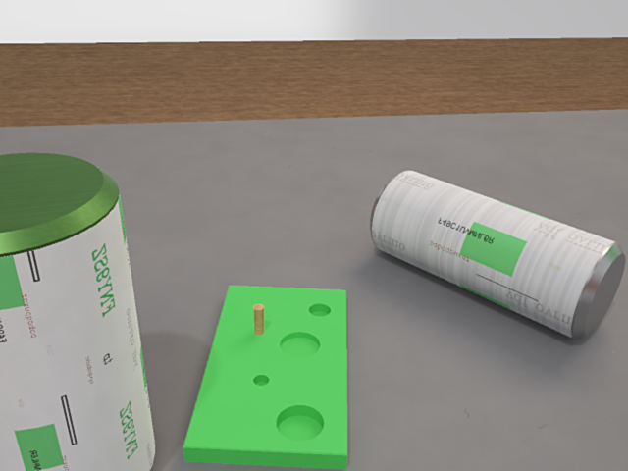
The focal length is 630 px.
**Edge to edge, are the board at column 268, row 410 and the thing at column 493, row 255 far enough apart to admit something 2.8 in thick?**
no

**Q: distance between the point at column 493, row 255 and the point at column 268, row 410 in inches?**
roughly 5.6 in

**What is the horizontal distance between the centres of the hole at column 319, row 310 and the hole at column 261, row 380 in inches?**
roughly 2.4 in

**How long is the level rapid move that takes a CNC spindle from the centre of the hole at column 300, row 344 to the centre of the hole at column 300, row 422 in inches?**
roughly 2.0 in

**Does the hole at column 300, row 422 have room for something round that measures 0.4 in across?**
yes

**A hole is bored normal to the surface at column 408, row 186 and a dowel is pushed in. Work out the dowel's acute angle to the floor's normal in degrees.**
roughly 23°

